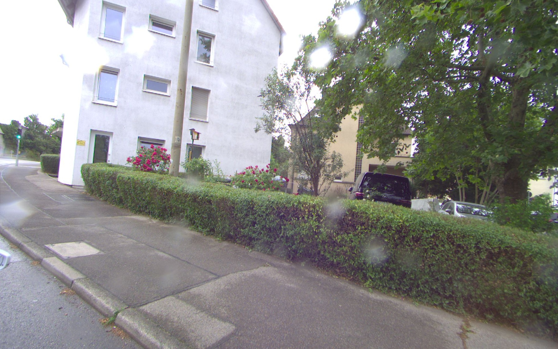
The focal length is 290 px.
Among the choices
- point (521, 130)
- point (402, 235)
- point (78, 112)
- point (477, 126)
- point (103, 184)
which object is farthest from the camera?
point (78, 112)

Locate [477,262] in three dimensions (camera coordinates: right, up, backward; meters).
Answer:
(2.33, -0.91, -3.40)

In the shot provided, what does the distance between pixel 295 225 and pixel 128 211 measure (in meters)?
5.44

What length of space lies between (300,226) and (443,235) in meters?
1.99

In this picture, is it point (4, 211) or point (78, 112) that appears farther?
point (78, 112)

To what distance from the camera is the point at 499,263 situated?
10.8ft

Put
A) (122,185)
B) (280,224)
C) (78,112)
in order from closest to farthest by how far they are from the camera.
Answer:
(280,224) < (122,185) < (78,112)

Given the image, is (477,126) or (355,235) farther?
(477,126)

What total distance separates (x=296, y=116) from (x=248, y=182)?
212cm

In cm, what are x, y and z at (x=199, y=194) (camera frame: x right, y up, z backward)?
(-170, -24, -603)

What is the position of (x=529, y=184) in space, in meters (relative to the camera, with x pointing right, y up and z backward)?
(6.75, -0.05, -7.76)

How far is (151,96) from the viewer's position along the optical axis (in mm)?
13236

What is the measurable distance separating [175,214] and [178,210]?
0.59 m

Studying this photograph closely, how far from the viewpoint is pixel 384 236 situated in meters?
3.74

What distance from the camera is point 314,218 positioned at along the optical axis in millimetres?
4314

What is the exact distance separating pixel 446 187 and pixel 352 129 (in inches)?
358

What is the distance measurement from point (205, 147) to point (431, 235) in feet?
40.6

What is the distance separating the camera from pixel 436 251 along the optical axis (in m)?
3.40

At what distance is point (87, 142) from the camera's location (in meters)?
12.2

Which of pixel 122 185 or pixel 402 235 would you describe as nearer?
pixel 402 235

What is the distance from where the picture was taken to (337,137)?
28.1 ft

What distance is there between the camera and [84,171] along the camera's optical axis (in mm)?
10234

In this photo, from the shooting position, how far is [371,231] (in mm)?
3919
